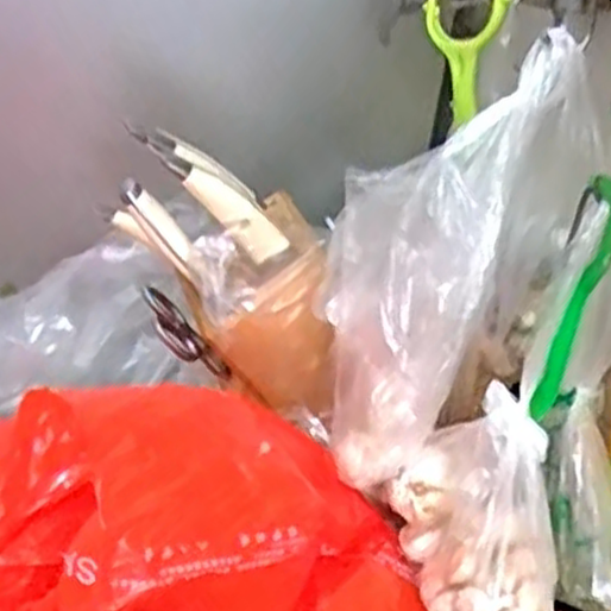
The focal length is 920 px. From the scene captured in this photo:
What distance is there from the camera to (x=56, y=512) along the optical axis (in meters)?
0.549

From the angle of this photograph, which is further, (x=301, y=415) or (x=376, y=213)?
(x=301, y=415)

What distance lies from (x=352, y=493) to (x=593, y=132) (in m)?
0.284

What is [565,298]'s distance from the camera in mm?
520

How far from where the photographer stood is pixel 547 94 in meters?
0.532

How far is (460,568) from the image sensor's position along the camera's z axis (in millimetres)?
575

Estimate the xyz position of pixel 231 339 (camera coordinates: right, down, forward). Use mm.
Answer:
(-54, 25, 669)

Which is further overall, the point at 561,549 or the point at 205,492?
the point at 561,549

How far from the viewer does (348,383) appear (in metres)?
0.621

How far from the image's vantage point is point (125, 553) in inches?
18.25

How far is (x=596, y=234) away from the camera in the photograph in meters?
0.501

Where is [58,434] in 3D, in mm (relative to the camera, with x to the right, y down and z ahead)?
(-146, 76, 536)

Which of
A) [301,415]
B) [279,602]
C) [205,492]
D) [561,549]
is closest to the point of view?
[205,492]

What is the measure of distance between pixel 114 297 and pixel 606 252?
0.441 metres

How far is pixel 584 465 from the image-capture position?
58.7cm

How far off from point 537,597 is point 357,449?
0.142 m

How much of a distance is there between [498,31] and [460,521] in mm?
307

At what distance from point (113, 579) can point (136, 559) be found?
1.5 cm

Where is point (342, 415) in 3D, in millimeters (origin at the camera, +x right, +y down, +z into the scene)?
(25, 74, 622)

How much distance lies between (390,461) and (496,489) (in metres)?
0.073

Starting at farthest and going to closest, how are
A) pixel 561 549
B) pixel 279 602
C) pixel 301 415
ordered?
pixel 301 415 → pixel 561 549 → pixel 279 602

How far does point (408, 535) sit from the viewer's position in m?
0.618

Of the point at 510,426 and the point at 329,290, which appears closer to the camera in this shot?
the point at 510,426
